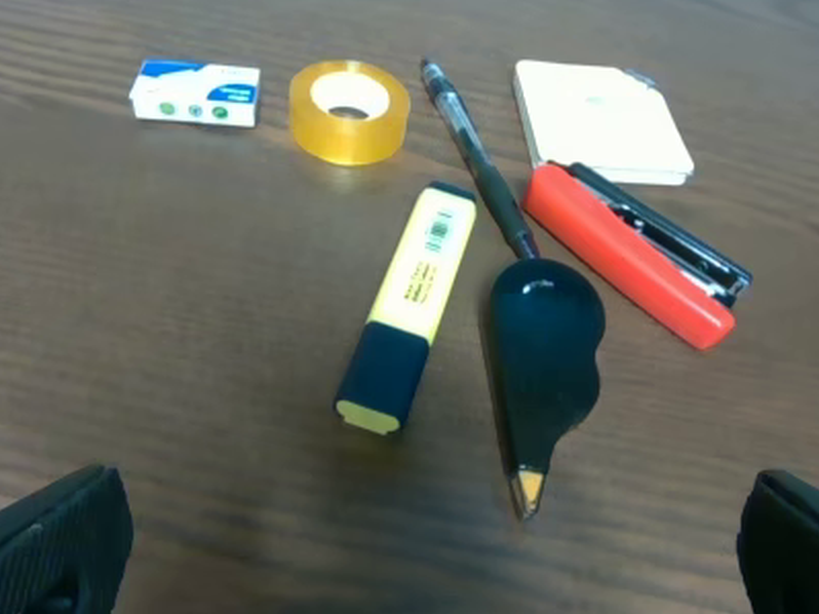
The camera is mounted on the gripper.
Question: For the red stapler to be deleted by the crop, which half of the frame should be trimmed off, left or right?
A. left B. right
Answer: B.

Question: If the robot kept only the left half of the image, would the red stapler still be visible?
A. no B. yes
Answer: A.

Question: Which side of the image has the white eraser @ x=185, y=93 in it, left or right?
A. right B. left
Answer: B.

